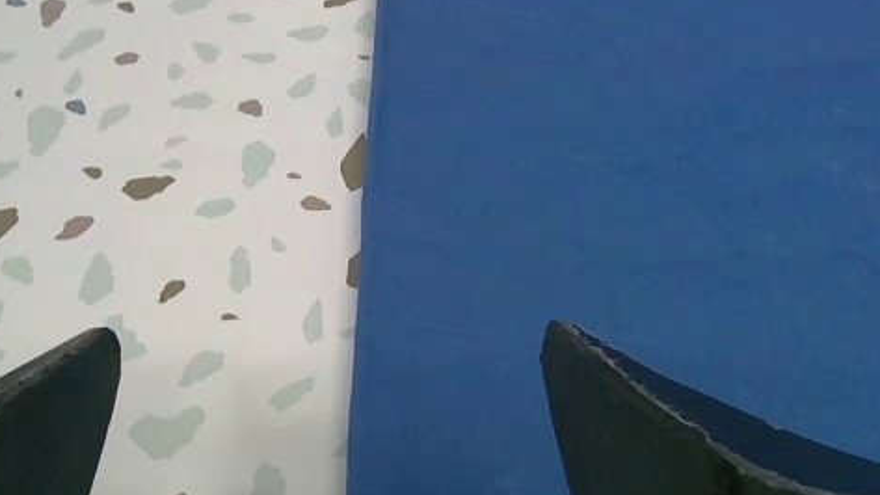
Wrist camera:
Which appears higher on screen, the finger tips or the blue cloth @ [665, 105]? the blue cloth @ [665, 105]
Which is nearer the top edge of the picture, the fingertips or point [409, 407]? the fingertips
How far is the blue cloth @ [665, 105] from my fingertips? 7 in
